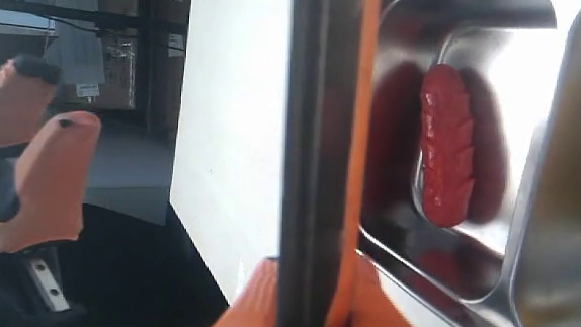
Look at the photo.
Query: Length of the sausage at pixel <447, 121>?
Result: Approx. 3.7 in
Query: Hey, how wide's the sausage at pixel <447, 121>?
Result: Approx. 1.1 in
